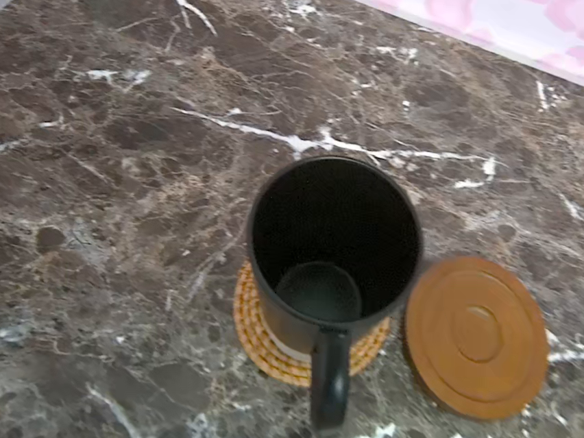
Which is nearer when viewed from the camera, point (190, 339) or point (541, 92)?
point (190, 339)

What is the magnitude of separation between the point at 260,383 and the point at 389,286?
0.102 m

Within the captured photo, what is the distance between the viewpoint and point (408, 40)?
18.33 inches

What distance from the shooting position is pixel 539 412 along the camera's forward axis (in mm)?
296

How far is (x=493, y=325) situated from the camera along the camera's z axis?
1.037 feet

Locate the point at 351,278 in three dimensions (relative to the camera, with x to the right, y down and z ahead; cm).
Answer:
(4.2, 3.8, 31.7)

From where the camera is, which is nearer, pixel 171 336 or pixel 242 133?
pixel 171 336

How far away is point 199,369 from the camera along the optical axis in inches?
12.04

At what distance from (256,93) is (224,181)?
0.090 m

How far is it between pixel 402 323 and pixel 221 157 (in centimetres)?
18.2

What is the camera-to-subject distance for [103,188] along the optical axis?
36.1 centimetres

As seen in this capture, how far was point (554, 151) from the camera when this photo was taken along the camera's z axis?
409 millimetres

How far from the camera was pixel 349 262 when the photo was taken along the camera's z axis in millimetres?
311

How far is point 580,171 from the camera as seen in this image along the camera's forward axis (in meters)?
0.400

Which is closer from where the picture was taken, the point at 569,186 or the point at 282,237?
the point at 282,237

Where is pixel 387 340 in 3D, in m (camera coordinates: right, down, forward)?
(0.067, 0.078, 0.317)

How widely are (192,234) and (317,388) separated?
0.542 ft

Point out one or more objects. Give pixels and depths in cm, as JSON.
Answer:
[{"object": "coasters", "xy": [476, 337], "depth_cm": 31.2}]
